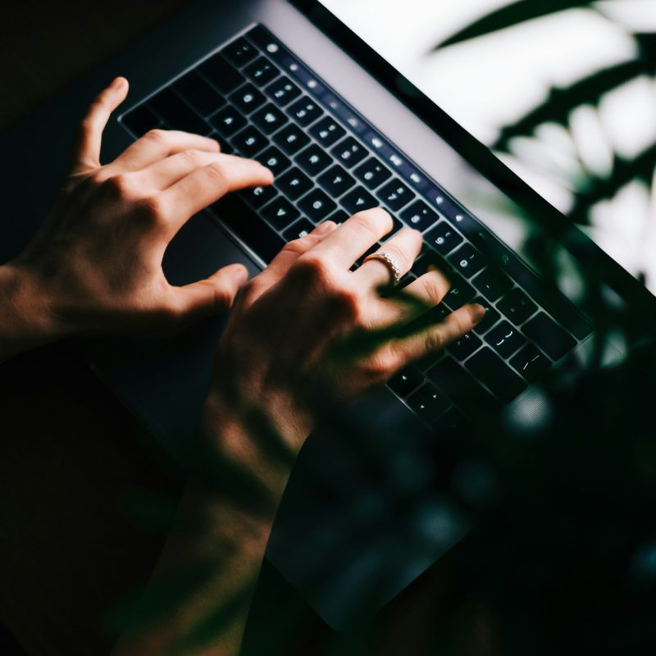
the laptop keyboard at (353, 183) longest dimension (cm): 26.9
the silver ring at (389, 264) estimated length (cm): 2.0
